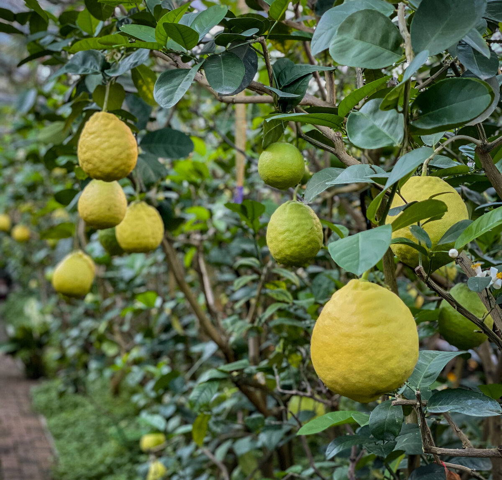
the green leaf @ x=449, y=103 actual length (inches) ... 3.6
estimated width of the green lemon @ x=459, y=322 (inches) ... 3.1
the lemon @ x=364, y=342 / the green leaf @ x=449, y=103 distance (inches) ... 10.7
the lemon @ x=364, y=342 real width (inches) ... 4.5
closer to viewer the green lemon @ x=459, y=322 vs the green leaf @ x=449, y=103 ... green leaf
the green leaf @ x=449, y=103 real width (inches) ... 2.0
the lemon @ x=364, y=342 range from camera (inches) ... 29.8
